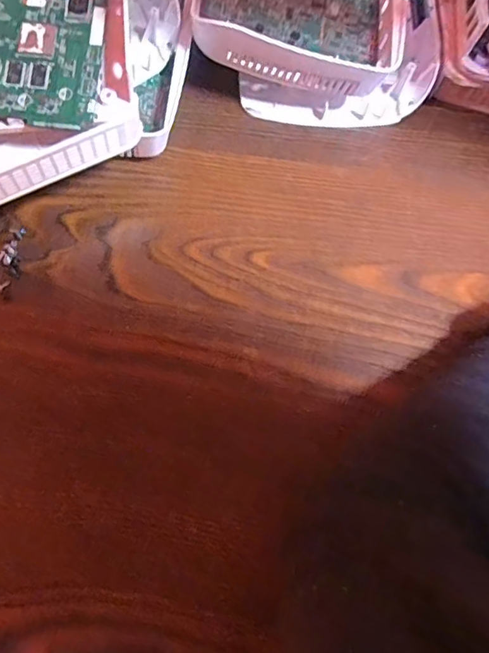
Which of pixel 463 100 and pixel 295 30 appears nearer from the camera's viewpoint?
pixel 295 30

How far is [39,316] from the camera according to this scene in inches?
11.30

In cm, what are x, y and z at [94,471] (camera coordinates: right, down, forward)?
(-8.5, 8.1, 27.2)

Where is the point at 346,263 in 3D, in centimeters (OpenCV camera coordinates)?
(6.0, -3.9, 33.5)

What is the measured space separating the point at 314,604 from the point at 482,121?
1.088 ft

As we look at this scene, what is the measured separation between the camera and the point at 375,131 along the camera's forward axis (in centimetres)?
36.8

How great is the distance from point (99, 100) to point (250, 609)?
27.8 centimetres

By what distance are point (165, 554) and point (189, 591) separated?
0.021m

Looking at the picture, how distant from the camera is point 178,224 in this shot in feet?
1.060

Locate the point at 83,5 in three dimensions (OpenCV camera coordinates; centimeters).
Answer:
(-9.2, -18.0, 26.9)

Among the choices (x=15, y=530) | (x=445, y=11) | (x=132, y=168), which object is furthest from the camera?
(x=445, y=11)

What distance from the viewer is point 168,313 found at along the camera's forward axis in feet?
0.998

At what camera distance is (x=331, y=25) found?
351 millimetres

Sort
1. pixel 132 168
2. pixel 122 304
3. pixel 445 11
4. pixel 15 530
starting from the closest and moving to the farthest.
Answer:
1. pixel 15 530
2. pixel 122 304
3. pixel 132 168
4. pixel 445 11

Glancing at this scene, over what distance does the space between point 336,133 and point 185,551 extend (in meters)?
0.284

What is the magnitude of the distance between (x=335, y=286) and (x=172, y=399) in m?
0.123

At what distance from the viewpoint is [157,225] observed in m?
0.320

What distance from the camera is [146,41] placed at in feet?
1.105

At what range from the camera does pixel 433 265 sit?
0.345m

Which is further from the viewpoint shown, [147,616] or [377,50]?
[377,50]

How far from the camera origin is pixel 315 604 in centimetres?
27.2

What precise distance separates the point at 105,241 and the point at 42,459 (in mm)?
137
